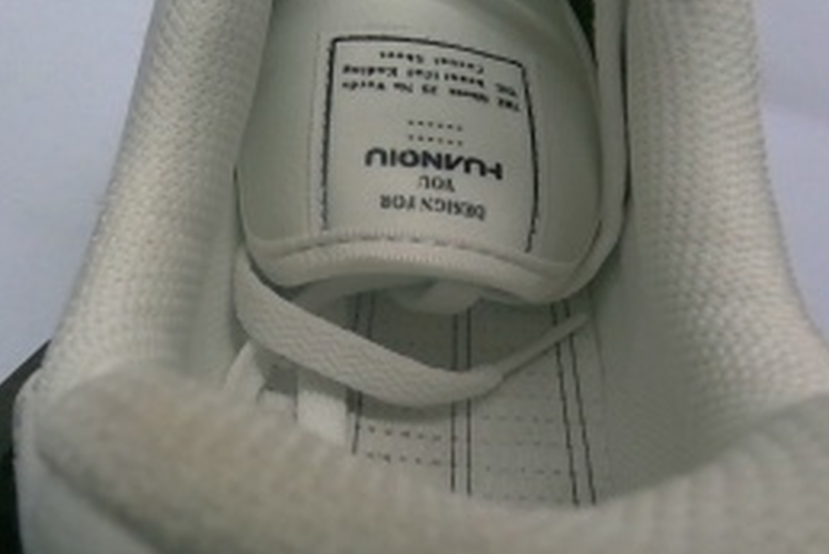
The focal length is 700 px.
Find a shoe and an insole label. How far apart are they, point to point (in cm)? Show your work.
Shoe: pixel (507, 465), depth ≈ 10.0 cm
Insole label: pixel (427, 168), depth ≈ 9.7 cm
Difference across the image ≈ 4.4 cm
Depth difference = 10.0 - 9.7 = 0.3 cm
Distance = √(difference across the image² + depth difference²) = √(4.4² + 0.3²) = 4.4 cm
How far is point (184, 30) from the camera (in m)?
0.09
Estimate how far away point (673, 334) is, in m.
0.08
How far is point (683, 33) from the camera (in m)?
0.09
